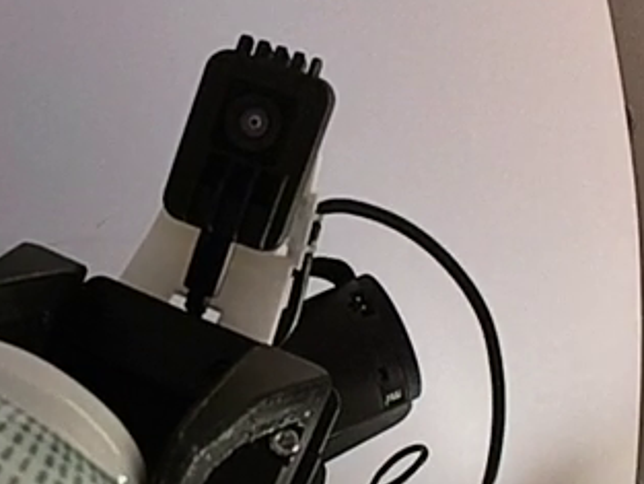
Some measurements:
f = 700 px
The point at <346, 188>: less than 60 inches from camera? Answer yes or no. yes
How long would a straight line from the point at <346, 188> to the point at <480, 23> be? 9.8 inches
depth of the point at <338, 239> 28.5 inches
